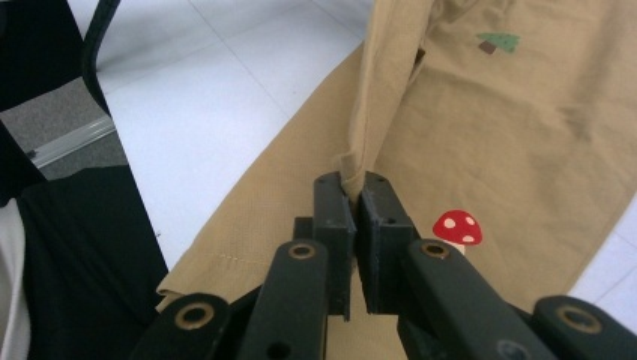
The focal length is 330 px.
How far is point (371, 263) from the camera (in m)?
0.08
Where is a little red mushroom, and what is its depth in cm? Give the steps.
Position in the image: (458, 227)
Edge pixels: (433, 228), (480, 228)
Apparent size = 480 - 433 = 47 px
Physical size ≈ 2.4 cm
Distance = focal length * physical size / apparent size = 330 * 2.4 / 47 = 16.9 cm
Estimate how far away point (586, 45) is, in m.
0.23
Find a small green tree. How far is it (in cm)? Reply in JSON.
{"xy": [499, 42], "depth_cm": 24.0}
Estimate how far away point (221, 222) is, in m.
0.19
